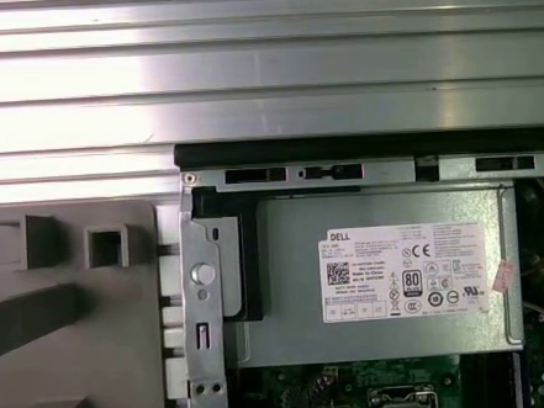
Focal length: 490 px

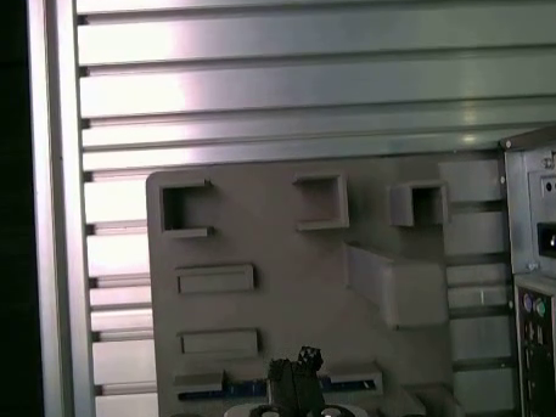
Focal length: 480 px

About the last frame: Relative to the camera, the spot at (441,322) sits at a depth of 0.220 meters.
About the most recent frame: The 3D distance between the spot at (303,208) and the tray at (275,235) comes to 0.028 meters.
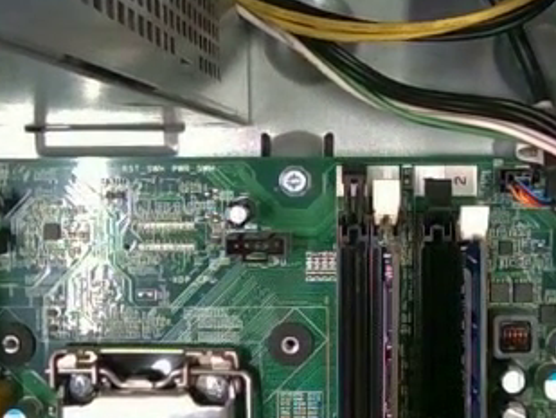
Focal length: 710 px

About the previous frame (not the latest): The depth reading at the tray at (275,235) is 0.354 meters.
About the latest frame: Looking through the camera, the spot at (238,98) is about 0.182 meters away.
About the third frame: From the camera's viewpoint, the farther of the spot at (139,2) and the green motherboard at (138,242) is the green motherboard at (138,242).
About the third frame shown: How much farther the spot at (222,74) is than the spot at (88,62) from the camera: 0.080 meters.
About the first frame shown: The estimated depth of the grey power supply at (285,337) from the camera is 0.221 meters.
